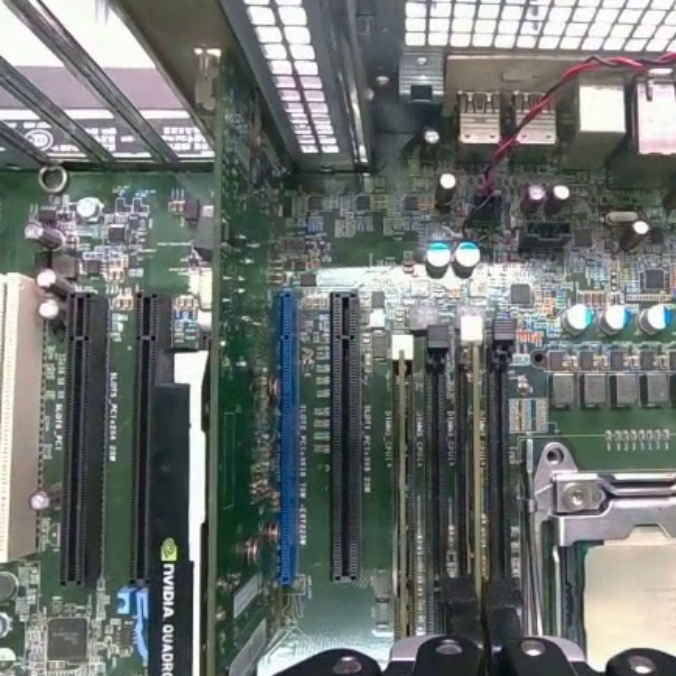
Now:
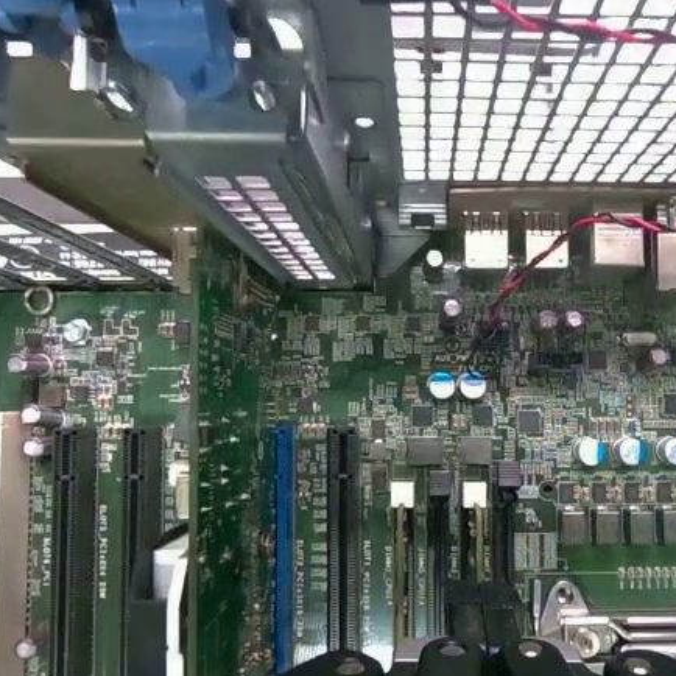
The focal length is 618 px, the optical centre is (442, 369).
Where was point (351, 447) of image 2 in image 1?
[353, 311]
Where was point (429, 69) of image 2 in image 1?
out of view
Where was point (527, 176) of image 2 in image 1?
[518, 42]
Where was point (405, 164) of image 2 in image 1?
[408, 27]
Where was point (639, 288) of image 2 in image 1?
[621, 170]
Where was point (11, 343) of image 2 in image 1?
[25, 219]
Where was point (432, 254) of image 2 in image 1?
[429, 134]
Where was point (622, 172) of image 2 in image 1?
[605, 35]
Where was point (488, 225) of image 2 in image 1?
[481, 104]
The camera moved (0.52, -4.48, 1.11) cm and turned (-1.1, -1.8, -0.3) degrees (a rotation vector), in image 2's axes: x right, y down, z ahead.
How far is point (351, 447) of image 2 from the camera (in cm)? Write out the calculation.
Match in image 1: (353, 311)
Lens distortion: small
Corrected for the turn = (353, 311) rotated by (1.1, 1.8, 0.3) degrees = (373, 299)
Disparity in y = 299 - 447 = -148 px
Pixels from centre = 299 - 369 = -70 px
Depth = (focal length · move down - pixels from centre · move ahead) / disparity = (618 · (-4.48) - (-70) · 1.11) / (-148) = (-2768.64 - (-77.7)) / (-148) = -2690.94 / (-148) = 18.2 cm
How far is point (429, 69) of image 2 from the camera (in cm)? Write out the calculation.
Match in image 1: out of view, so can't triangulate
Depth by eye ≈ 10.4 cm
